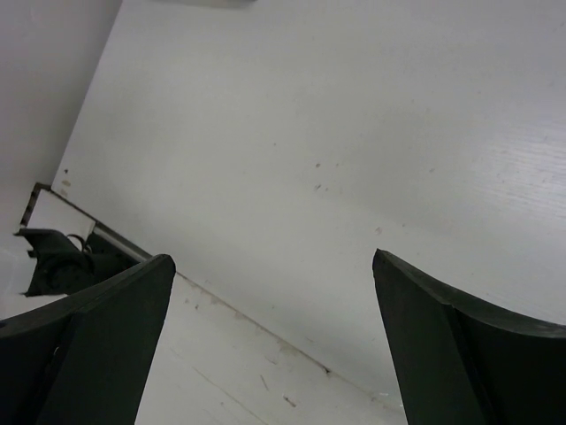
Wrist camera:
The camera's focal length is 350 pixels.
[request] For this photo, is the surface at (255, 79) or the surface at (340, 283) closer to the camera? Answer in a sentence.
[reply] From the camera's viewpoint, the closer of the surface at (255, 79) and the surface at (340, 283) is the surface at (340, 283).
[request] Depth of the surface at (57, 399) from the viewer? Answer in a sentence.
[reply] From the viewpoint of this photo, the surface at (57, 399) is 74 mm away.
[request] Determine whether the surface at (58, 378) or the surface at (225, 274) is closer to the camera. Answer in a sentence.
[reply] Of the surface at (58, 378) and the surface at (225, 274), the camera is closer to the surface at (58, 378).
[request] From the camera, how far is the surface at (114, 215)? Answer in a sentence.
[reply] From the viewpoint of this photo, the surface at (114, 215) is 580 mm away.
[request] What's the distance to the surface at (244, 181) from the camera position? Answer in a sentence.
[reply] Measured from the camera, the surface at (244, 181) is 467 mm away.
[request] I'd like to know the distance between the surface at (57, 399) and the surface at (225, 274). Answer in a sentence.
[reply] Taking depth into account, the surface at (57, 399) and the surface at (225, 274) are 387 mm apart.
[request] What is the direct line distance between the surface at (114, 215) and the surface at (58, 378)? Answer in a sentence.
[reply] A straight line from the surface at (114, 215) to the surface at (58, 378) would be 559 mm long.
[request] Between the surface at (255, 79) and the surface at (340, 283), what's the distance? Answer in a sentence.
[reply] The Euclidean distance from the surface at (255, 79) to the surface at (340, 283) measures 301 mm.
